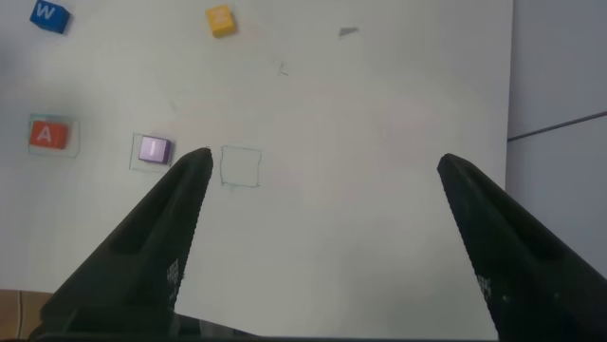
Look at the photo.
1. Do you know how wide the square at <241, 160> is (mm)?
46
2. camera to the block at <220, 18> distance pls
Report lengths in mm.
386
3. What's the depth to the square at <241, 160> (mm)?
391
